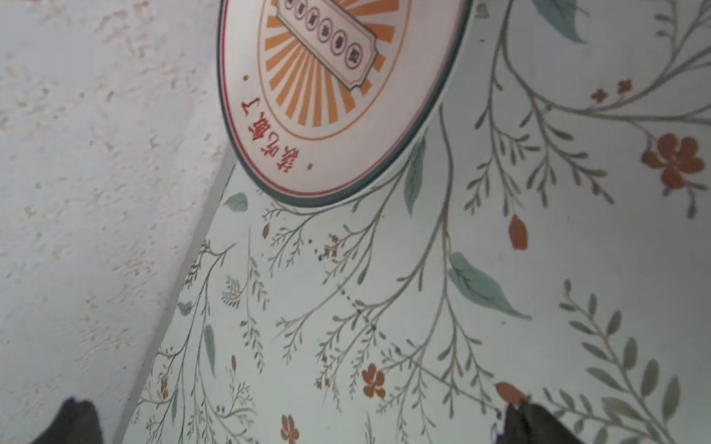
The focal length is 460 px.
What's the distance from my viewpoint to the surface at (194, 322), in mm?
342 mm
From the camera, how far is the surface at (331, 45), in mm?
220 mm
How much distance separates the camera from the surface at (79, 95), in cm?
26.3 cm
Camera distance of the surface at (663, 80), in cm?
13.2 cm
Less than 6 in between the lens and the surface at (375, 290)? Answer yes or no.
No
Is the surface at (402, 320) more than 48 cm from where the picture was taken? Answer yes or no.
No
